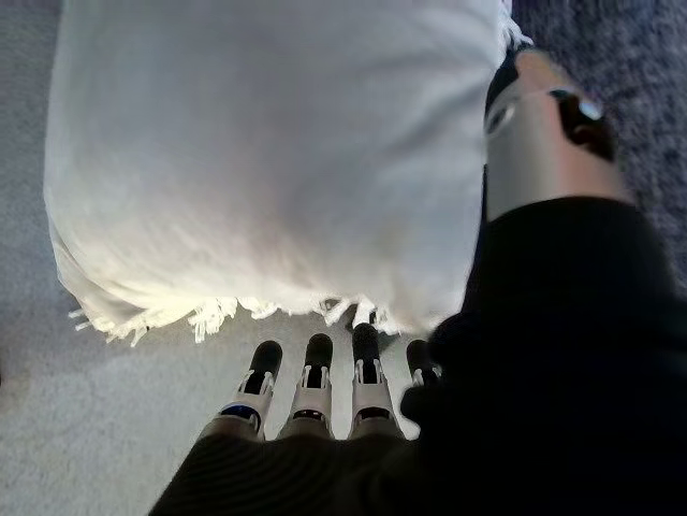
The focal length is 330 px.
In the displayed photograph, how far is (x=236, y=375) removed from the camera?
13.97 inches
